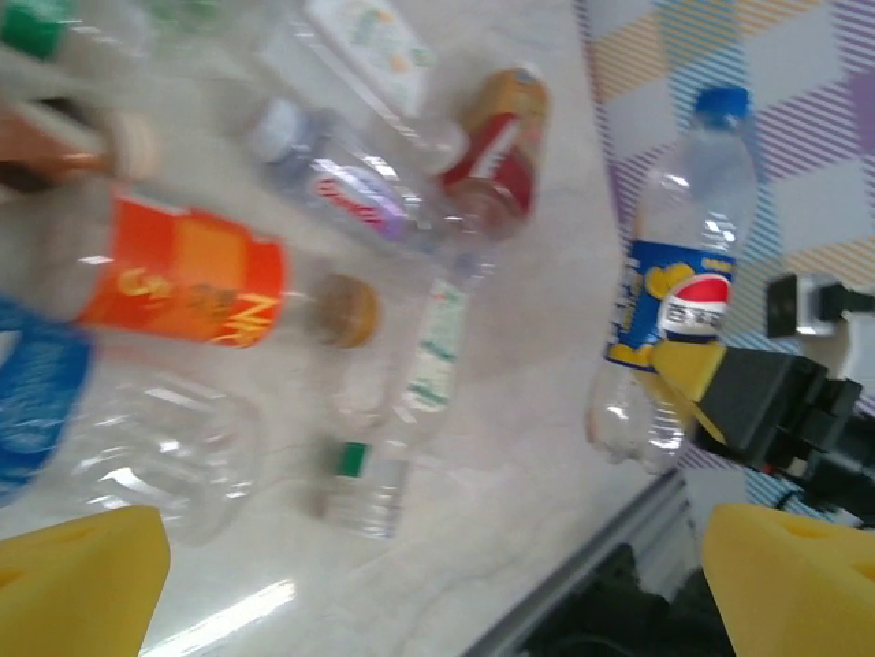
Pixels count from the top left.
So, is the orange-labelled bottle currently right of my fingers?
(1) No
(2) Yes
(1)
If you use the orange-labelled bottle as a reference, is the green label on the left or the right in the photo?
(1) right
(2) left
(1)
